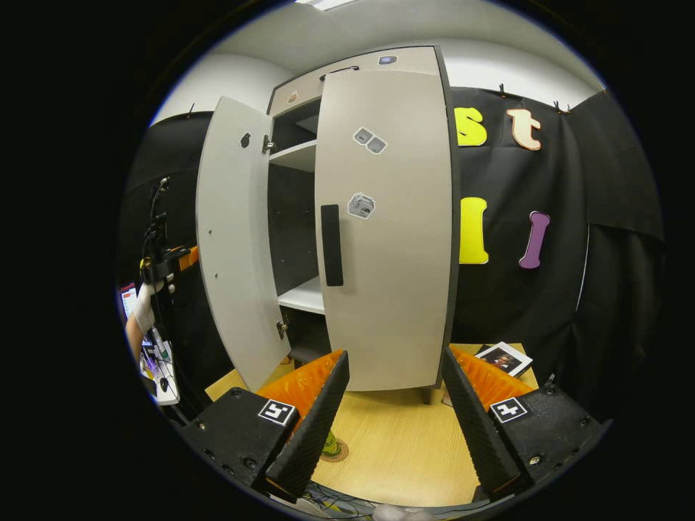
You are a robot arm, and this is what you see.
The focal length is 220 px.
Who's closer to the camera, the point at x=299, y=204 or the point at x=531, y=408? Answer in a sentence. The point at x=531, y=408 is the nearer one.
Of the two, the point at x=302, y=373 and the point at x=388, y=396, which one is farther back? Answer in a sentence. That would be the point at x=388, y=396.
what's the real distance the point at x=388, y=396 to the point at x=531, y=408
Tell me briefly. Around 611 mm.
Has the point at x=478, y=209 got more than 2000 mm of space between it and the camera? no
